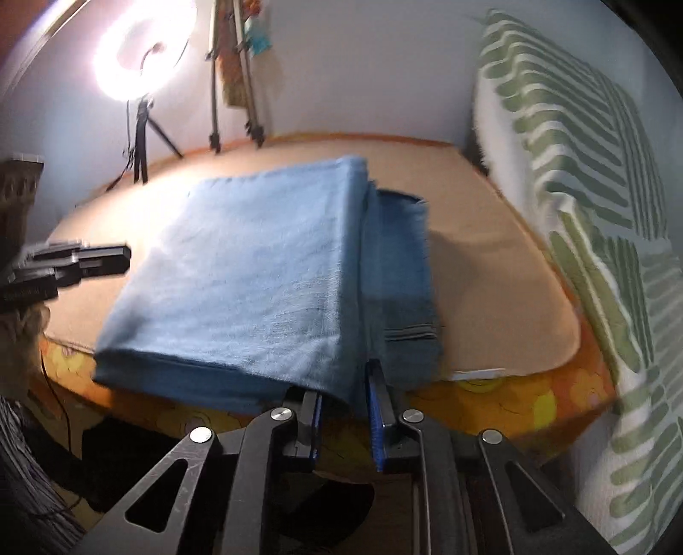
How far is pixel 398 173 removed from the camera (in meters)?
0.386

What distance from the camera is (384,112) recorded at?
1.709 feet

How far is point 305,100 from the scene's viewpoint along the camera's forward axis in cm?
49.8

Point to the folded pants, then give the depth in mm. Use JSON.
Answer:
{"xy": [256, 274], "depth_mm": 165}

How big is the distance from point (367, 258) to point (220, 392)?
0.131 meters

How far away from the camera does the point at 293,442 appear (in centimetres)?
6.9

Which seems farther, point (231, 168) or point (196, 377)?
point (231, 168)

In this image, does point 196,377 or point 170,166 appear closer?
point 196,377

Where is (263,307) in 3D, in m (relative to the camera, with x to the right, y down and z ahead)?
(-0.046, 0.009, 0.145)

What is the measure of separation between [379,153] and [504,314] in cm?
38.7

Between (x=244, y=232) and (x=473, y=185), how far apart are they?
367 millimetres

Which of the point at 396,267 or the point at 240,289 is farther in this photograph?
the point at 396,267

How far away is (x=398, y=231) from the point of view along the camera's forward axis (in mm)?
222

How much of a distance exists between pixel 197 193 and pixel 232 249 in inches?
5.38

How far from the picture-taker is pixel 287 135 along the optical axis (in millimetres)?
551

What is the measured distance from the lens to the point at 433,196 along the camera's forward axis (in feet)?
1.106

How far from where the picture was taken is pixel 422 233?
0.220m

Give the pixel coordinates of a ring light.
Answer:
(140, 48)

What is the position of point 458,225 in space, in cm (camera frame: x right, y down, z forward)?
(13.7, -8.0, 28.8)
